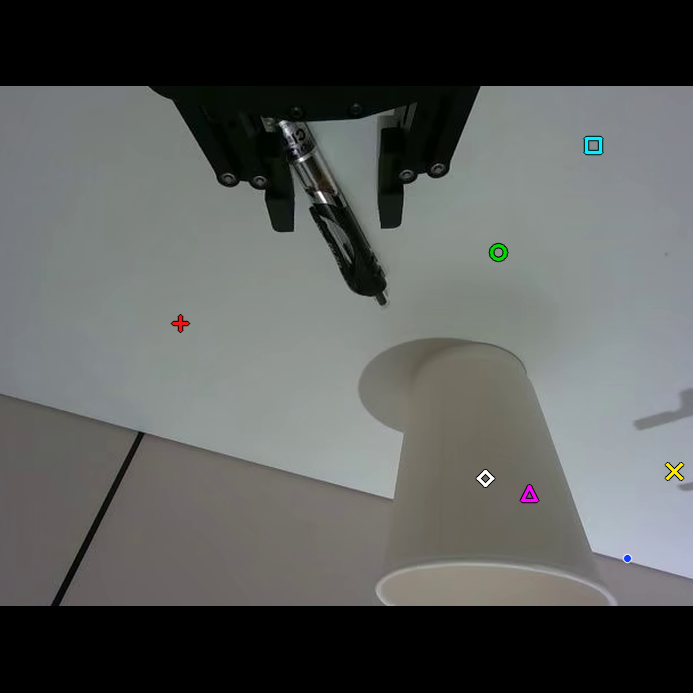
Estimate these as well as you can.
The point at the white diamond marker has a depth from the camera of 17.1 centimeters.
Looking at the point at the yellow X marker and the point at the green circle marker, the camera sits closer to the point at the green circle marker.
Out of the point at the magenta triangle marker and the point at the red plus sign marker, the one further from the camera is the point at the red plus sign marker.
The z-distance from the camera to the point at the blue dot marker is 38.7 centimeters.
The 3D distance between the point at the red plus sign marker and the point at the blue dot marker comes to 41.4 centimeters.
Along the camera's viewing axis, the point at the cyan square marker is 16.6 centimeters out.
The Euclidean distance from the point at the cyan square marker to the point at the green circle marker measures 5.3 centimeters.
